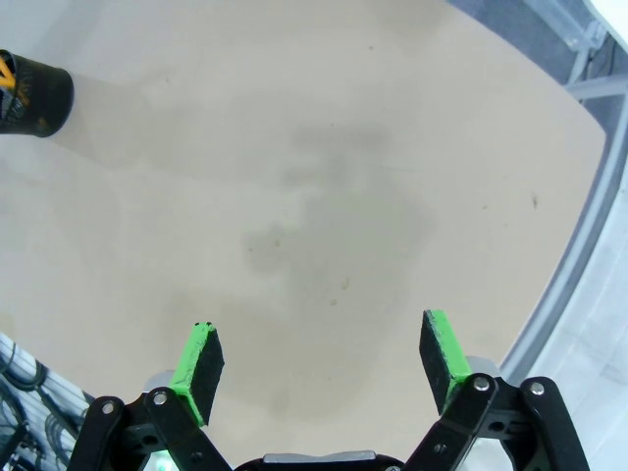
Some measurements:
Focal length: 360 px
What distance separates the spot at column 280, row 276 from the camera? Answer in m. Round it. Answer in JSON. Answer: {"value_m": 0.34}
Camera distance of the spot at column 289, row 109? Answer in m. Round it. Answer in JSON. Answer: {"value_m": 0.31}
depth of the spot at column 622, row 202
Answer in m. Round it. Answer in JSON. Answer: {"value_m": 0.49}
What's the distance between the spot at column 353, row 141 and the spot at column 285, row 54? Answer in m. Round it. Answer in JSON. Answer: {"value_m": 0.11}
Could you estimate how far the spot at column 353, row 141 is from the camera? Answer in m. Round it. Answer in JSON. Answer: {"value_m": 0.32}
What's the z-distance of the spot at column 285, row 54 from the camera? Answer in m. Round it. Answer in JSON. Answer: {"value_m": 0.30}
